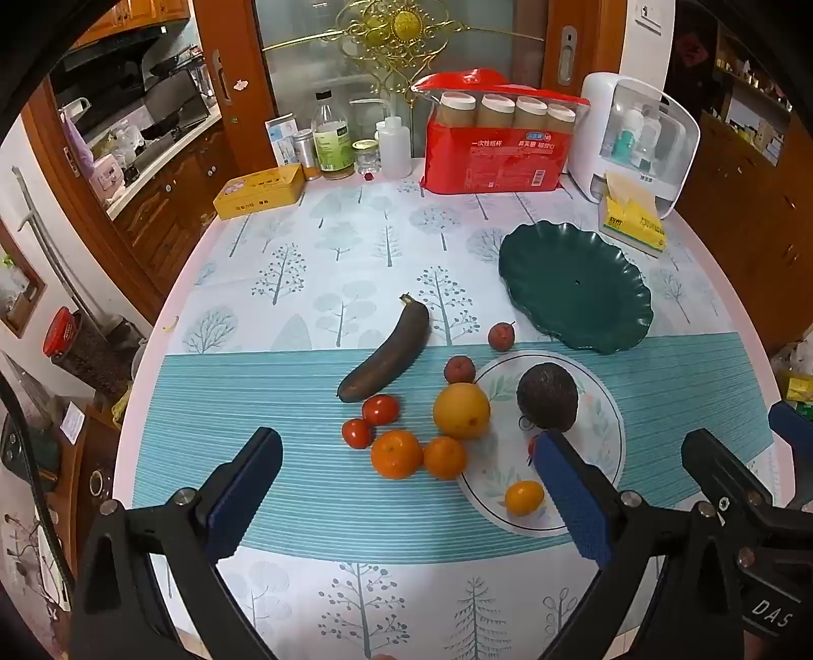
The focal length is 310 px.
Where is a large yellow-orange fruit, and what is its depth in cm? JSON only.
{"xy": [461, 411], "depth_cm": 26.2}
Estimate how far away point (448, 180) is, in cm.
48.6
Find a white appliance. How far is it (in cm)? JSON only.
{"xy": [599, 152], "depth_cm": 41.3}
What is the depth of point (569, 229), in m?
0.426
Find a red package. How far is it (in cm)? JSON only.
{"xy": [467, 159], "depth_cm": 44.5}
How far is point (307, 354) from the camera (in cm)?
34.9
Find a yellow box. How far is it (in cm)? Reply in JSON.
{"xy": [278, 186], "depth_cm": 49.8}
